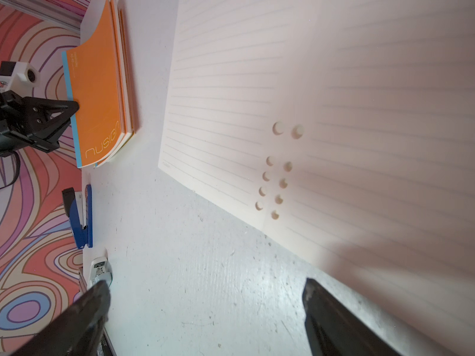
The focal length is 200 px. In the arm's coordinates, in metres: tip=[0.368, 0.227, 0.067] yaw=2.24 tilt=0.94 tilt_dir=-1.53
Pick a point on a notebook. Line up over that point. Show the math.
Notebook: pixel (332, 121)
Where the gripper would land: (271, 263)
Offset right in the image ~ 0.038 m
Offset up in the image ~ 0.078 m
Image right, in the arm's axes = (cos(yaw), sin(yaw)) = (cos(2.24), sin(2.24)) = (-0.620, 0.784)
Image up, in the arm's axes = (-sin(yaw), cos(yaw)) = (-0.784, -0.620)
Move = offset right * image right + offset up * image up = 0.038 * (-0.620, 0.784) + 0.078 * (-0.784, -0.620) = (-0.085, -0.019) m
New position = tip + move = (0.368, 0.227) + (-0.085, -0.019) = (0.283, 0.208) m
Length of the move = sqrt((-0.085)**2 + (-0.019)**2) = 0.087 m
Lined up before the move (within 0.02 m)? 0.087 >= 0.02, so no
